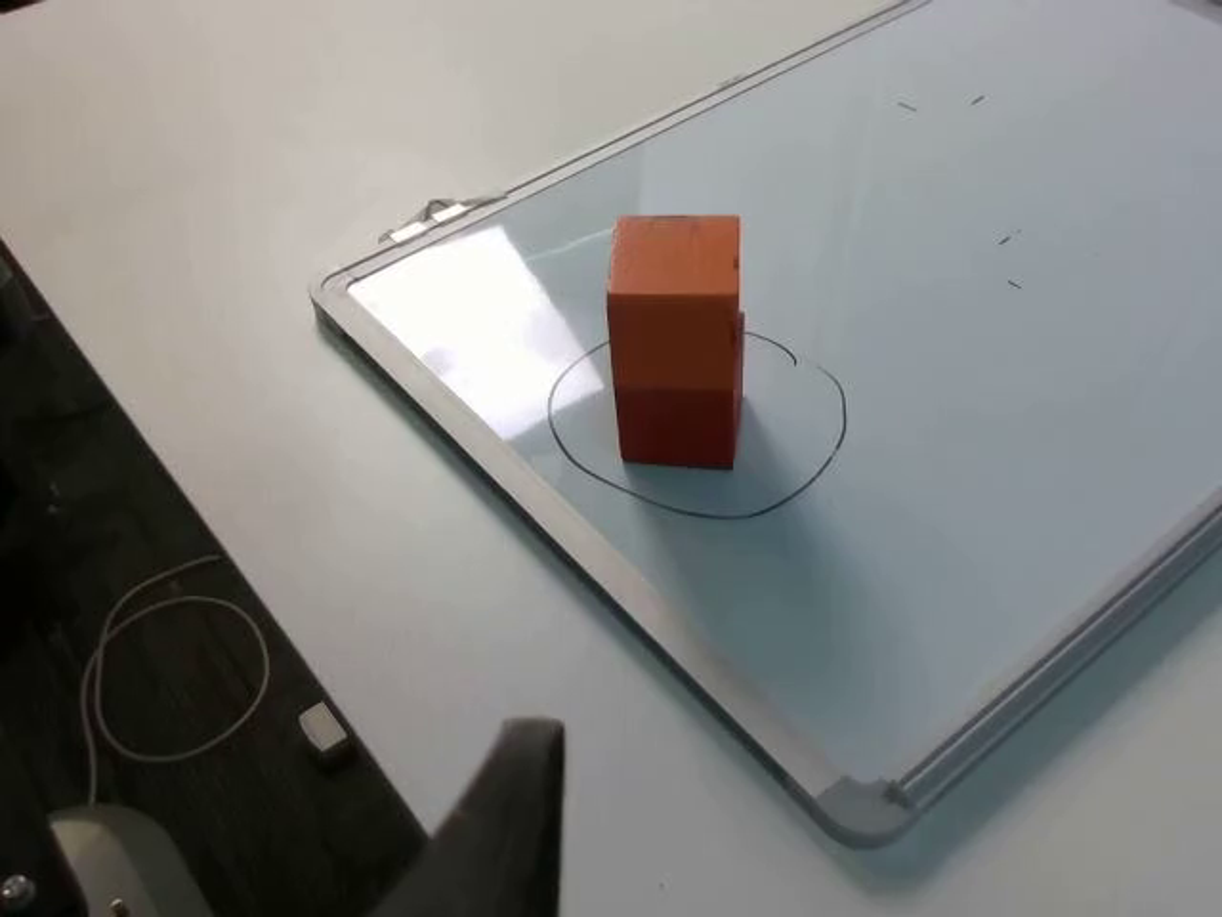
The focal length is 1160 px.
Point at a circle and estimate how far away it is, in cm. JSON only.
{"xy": [827, 423], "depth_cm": 52.4}
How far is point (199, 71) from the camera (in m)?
0.767
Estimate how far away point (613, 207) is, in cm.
64.4
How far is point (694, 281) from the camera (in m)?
0.436
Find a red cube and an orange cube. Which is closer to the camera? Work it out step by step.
Red cube: pixel (674, 423), depth: about 48.7 cm
Orange cube: pixel (674, 306), depth: about 43.5 cm
Depths: 43.5 < 48.7
Closer to the camera: orange cube
